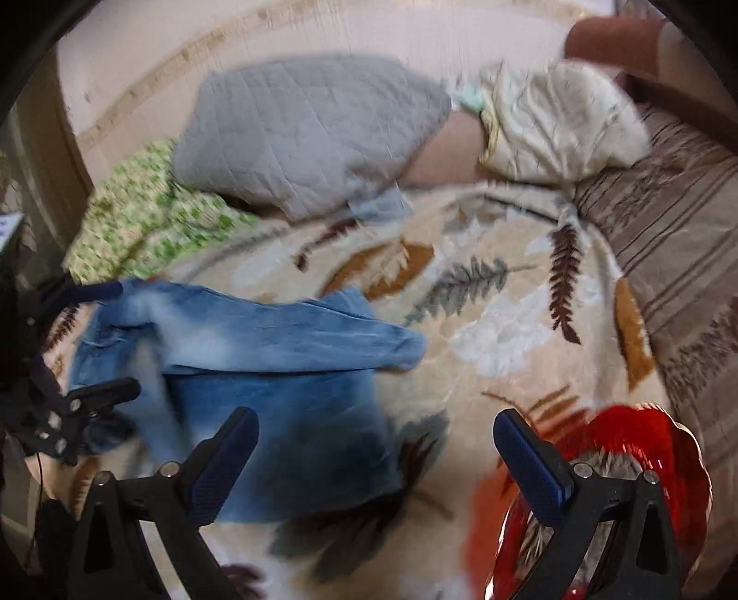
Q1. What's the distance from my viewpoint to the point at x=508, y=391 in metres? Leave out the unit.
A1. 0.215

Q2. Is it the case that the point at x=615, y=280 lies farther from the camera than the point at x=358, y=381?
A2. Yep.

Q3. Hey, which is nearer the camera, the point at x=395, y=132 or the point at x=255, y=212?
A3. point at x=395, y=132

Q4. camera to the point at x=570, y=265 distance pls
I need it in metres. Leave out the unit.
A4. 0.293

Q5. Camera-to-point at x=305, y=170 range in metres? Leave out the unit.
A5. 0.379

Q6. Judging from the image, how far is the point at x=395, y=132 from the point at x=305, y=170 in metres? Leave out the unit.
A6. 0.166

